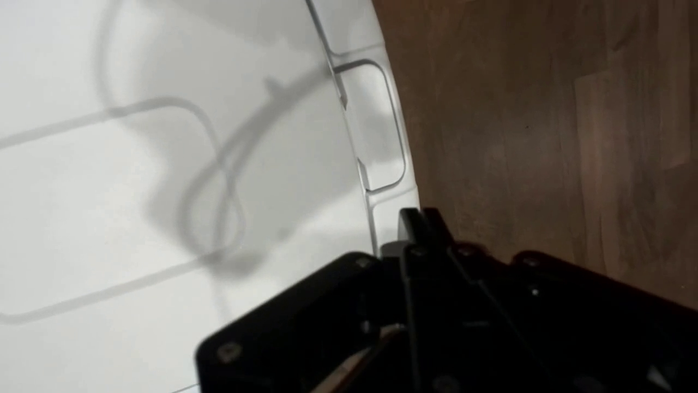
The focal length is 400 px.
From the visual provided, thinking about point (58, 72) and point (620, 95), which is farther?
point (620, 95)

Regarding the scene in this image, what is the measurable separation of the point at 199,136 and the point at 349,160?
98 millimetres

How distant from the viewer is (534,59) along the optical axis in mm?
940

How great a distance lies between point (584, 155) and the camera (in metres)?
1.031

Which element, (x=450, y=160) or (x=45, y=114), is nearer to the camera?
(x=45, y=114)

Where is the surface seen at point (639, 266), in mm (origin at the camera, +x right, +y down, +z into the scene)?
(832, 197, 1154)

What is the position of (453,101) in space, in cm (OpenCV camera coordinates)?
(23.5, -22.2, 92.0)

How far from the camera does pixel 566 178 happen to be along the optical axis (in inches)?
40.73

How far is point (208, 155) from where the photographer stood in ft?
0.822

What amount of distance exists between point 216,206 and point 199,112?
0.196 ft

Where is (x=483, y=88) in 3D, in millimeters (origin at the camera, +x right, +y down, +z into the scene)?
(308, -255, 929)

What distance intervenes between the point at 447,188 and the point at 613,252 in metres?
0.552

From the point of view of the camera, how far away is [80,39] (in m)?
0.223

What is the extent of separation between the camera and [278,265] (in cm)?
27.9

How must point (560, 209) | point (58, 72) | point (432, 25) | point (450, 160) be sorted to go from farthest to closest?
point (560, 209) > point (450, 160) > point (432, 25) > point (58, 72)

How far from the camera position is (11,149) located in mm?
223

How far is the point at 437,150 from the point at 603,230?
1.813 feet

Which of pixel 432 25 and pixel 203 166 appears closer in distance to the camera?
pixel 203 166

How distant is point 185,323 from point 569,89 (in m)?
1.020

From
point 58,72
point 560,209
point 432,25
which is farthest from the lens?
point 560,209

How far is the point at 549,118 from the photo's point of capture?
98.5 centimetres

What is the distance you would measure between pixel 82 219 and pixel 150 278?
0.174 feet

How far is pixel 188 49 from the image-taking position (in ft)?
0.775
